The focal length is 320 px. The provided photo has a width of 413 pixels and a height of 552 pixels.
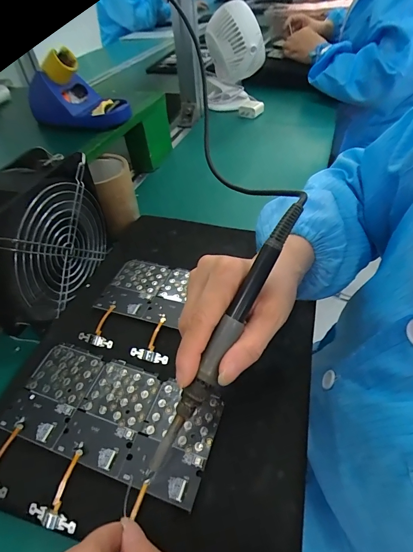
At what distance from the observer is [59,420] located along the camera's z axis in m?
0.255

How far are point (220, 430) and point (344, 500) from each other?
0.426 ft

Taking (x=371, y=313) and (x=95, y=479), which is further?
(x=371, y=313)

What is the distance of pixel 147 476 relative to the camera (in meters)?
0.225

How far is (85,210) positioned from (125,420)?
0.218 metres

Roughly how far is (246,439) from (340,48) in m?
0.810

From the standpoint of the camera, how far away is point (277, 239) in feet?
0.698

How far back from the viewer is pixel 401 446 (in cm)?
19.3

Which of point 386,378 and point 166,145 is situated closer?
point 386,378

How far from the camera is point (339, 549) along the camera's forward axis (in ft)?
1.039

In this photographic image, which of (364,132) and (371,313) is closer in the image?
(371,313)

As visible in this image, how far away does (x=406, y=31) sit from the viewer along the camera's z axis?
598 millimetres

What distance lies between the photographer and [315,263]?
304 millimetres

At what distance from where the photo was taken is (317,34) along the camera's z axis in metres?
0.852

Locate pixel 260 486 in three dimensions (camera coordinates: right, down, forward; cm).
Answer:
(3.7, 14.3, 22.0)

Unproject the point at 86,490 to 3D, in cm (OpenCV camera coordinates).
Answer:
(-8.3, 14.8, 22.3)

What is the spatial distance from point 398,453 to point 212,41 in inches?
30.79

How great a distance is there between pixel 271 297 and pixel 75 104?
43.7 cm

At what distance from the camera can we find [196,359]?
0.210 m

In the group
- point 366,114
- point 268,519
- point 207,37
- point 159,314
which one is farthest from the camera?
point 366,114

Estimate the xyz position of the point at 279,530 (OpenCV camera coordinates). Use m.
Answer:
(0.046, 0.162, 0.206)

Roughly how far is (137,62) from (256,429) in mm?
1258

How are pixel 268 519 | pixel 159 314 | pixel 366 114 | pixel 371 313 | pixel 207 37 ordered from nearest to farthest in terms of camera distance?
pixel 268 519
pixel 371 313
pixel 159 314
pixel 207 37
pixel 366 114
